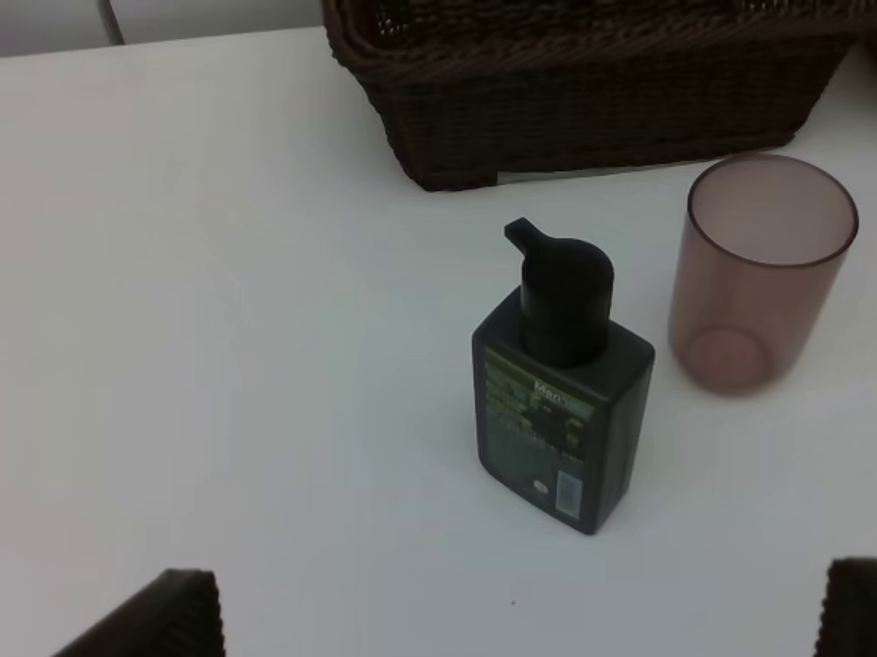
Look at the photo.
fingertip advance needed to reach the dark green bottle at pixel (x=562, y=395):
19.5 cm
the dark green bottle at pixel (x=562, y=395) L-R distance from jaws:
Right 2.2 cm
